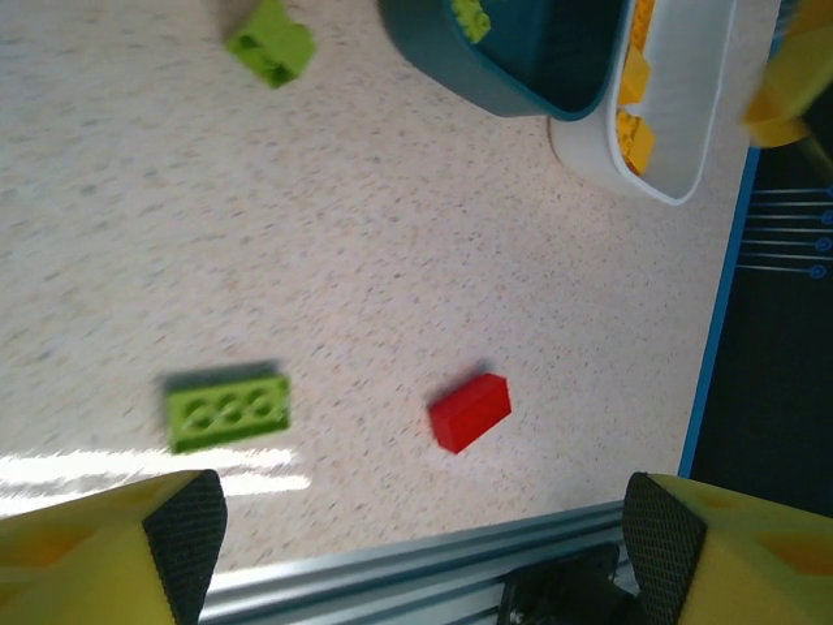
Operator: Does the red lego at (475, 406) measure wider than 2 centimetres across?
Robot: yes
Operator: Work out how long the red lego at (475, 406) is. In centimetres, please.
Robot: My estimate is 6.6 centimetres.
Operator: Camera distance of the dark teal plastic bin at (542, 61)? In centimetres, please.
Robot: 37.7 centimetres.
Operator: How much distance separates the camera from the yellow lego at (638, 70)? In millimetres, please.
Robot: About 422 millimetres from the camera.
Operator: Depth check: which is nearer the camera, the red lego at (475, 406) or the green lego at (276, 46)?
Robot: The green lego, it seems.
